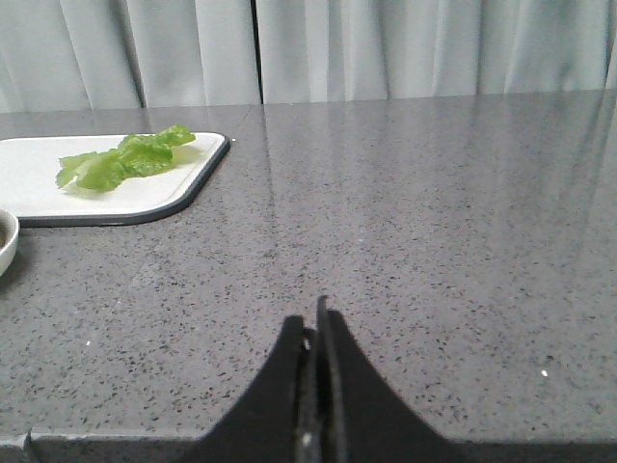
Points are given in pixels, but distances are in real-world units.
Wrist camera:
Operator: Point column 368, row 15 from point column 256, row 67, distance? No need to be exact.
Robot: 7 in
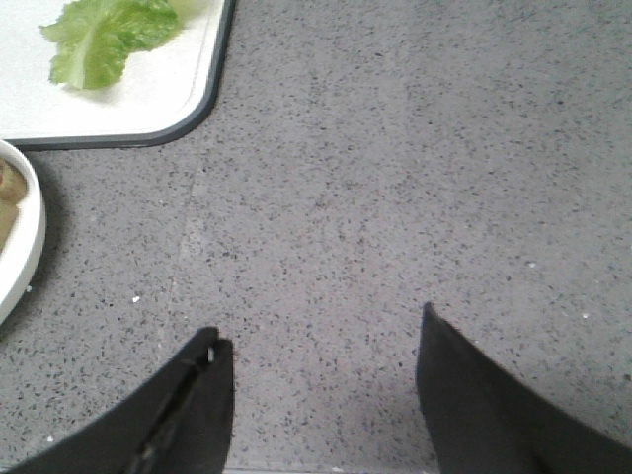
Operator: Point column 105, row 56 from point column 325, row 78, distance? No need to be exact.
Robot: 6 in
